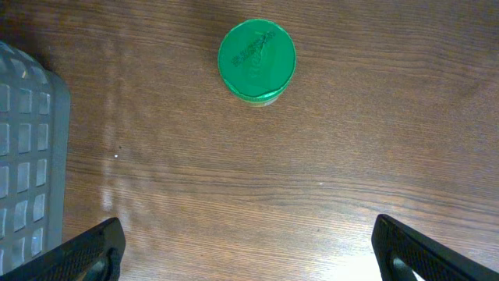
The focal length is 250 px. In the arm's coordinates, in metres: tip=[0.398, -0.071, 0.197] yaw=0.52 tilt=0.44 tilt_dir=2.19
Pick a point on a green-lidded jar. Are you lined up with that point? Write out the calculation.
Green-lidded jar: pixel (257, 60)
Where the gripper would land: (256, 166)
Error right in the picture ≈ 0.002 m
Error up in the picture ≈ 0.099 m
Picture right, in the arm's axes = (cos(yaw), sin(yaw)) = (cos(0.52), sin(0.52)) = (0.868, 0.497)
Picture up, in the arm's axes = (-sin(yaw), cos(yaw)) = (-0.497, 0.868)
Move = error right * picture right + error up * picture up = 0.002 * (0.868, 0.497) + 0.099 * (-0.497, 0.868) = (-0.047, 0.087) m
Goal = tip + move = (0.398, -0.071) + (-0.047, 0.087) = (0.351, 0.016) m
Length of the move = sqrt((-0.047)^2 + 0.087^2) = 0.099 m
Lined up (within 0.02 m)? 0.099 >= 0.02, so no
